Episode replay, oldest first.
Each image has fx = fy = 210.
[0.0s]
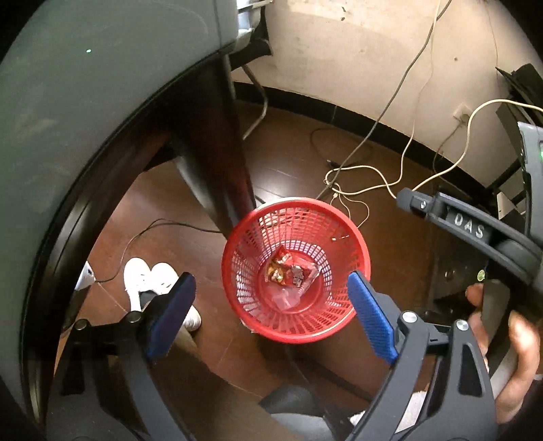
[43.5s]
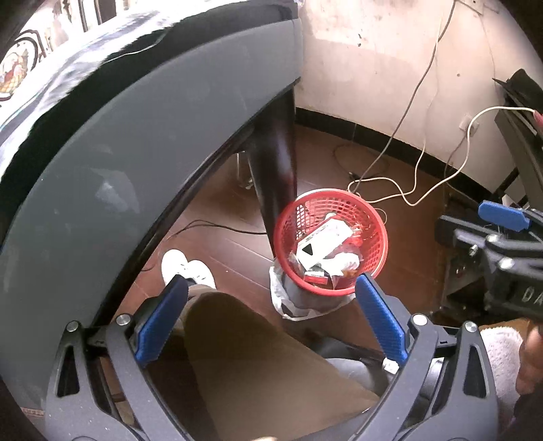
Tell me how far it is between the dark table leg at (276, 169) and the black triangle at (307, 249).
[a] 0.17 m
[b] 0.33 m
a

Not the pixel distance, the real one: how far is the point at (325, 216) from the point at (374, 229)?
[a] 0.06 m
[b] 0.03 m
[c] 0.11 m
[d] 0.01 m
c

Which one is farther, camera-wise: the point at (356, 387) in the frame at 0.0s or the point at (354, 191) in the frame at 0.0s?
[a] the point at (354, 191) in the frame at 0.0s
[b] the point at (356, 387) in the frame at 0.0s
a

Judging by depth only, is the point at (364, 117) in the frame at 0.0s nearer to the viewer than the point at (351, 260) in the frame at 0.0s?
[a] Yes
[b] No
b

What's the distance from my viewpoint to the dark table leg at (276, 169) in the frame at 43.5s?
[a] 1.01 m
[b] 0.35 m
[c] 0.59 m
b

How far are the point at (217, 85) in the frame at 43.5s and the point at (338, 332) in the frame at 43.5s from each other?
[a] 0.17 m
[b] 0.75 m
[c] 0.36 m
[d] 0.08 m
b

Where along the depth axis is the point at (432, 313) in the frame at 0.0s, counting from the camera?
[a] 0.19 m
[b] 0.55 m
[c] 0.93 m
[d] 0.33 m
b

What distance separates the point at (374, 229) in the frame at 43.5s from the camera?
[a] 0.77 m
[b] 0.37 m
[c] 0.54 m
b

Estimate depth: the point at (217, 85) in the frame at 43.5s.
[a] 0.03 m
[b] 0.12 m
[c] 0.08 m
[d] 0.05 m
b

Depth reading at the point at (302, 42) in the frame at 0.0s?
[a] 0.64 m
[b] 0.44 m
a

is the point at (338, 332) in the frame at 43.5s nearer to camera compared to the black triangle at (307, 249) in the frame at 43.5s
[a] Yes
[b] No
b

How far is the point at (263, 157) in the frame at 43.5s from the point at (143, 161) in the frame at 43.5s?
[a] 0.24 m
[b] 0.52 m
a

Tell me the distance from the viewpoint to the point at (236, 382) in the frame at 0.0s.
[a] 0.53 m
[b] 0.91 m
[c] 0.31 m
a

